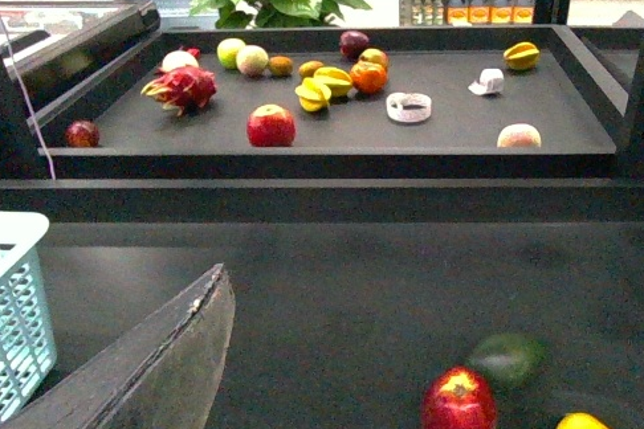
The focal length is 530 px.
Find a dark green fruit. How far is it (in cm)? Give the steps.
Position in the image: (508, 358)
Endpoints: (487, 338), (529, 378)
Apparent size = √((529 - 487)² + (378 - 338)²) = 58 px
Physical size ≈ 6.1 cm
Distance from the camera = focal length · physical size / apparent size = 530 · 6.1 / 58 = 55.7 cm
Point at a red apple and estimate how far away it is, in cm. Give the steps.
Position in the image: (269, 123)
Endpoints: (248, 125), (294, 125)
Apparent size = 294 - 248 = 46 px
Physical size ≈ 8.9 cm
Distance from the camera = focal length · physical size / apparent size = 530 · 8.9 / 46 = 102.5 cm
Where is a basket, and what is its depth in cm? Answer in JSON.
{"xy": [13, 351], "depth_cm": 54.5}
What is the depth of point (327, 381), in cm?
60.7
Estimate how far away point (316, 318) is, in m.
0.69
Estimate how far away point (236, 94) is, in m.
1.29
